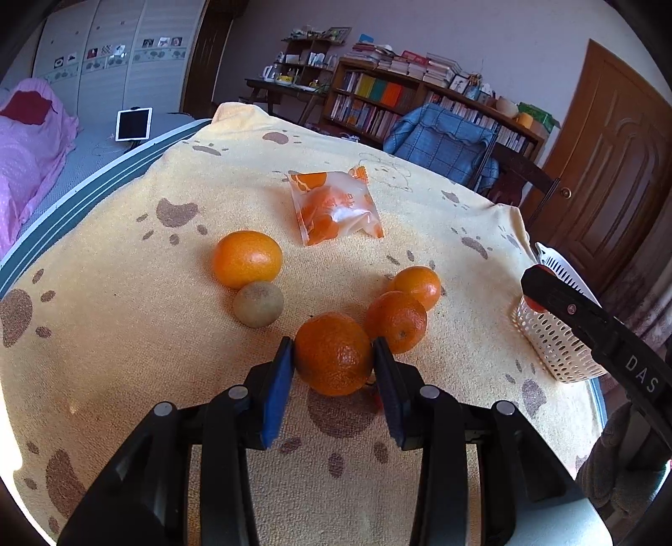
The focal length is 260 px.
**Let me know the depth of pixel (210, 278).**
That's 16.2 centimetres.

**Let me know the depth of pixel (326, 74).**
That's 194.0 centimetres.

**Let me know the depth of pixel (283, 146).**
That's 35.7 centimetres.

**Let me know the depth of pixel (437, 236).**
That's 30.0 centimetres.

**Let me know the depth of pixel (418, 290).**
That's 17.7 centimetres.

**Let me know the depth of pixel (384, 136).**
That's 163.0 centimetres.

